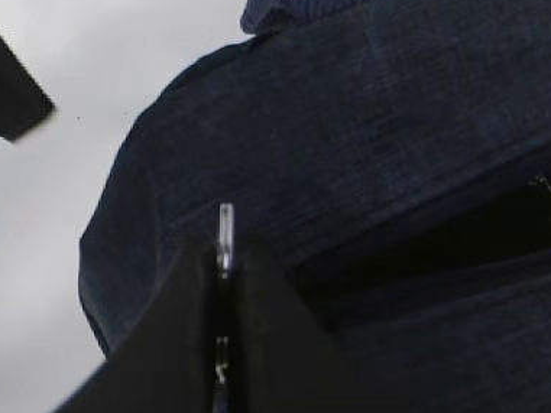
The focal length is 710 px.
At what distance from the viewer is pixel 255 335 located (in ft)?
0.29

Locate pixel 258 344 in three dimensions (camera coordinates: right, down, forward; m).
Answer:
(-0.002, 0.017, 0.088)

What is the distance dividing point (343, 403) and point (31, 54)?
400mm

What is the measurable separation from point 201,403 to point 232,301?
30 millimetres

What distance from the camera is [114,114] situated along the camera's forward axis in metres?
0.40

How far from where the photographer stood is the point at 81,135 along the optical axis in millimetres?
393

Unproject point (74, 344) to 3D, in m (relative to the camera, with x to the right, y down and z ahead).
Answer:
(-0.095, 0.065, 0.340)

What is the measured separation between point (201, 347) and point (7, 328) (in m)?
0.28

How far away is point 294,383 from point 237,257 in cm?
3.5

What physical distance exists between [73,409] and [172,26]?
39.6 cm

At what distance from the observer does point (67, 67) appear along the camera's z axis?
1.378ft

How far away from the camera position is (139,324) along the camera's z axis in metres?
0.09

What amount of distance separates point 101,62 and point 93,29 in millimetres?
30

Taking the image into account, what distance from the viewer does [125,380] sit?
79 millimetres

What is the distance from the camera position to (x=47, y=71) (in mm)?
417

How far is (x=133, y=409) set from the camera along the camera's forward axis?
74mm

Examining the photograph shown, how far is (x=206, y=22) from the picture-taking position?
17.55 inches

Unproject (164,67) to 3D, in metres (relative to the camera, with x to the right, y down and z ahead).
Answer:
(-0.068, -0.085, 0.425)
